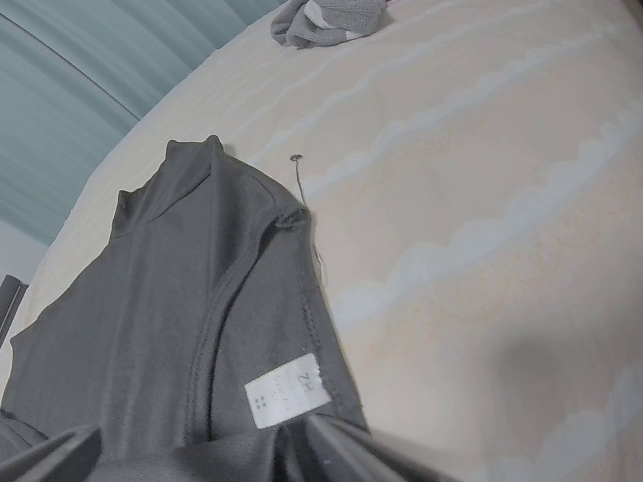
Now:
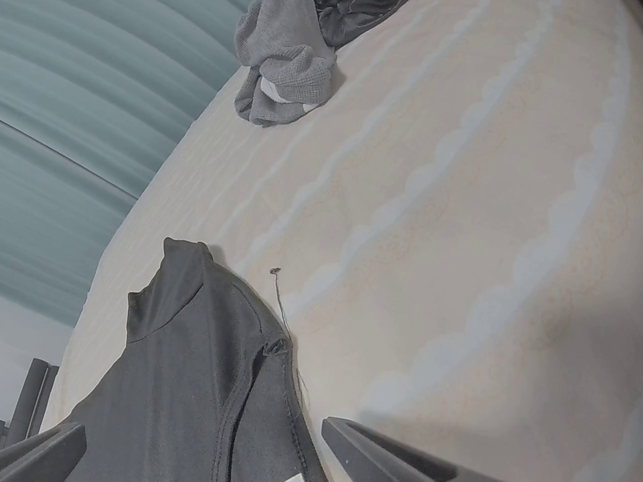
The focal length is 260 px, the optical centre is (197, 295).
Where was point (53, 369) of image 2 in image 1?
[25, 287]
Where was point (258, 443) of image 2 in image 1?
[257, 321]
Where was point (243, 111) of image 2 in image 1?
[280, 33]
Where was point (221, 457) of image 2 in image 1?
[207, 338]
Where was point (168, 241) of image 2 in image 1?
[172, 143]
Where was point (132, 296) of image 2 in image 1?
[122, 195]
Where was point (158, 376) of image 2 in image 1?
[141, 265]
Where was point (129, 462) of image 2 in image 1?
[93, 356]
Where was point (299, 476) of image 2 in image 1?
[309, 356]
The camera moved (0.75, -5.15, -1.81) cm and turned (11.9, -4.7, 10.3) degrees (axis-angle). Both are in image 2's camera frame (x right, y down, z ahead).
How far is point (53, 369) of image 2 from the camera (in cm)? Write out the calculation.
Same point in image 1: (25, 287)
Lens distortion: too large to triangulate
Depth by eye ≈ 216.3 cm
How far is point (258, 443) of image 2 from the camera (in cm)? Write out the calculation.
Same point in image 1: (257, 321)
Lens distortion: too large to triangulate
Depth by eye ≈ 13.0 cm
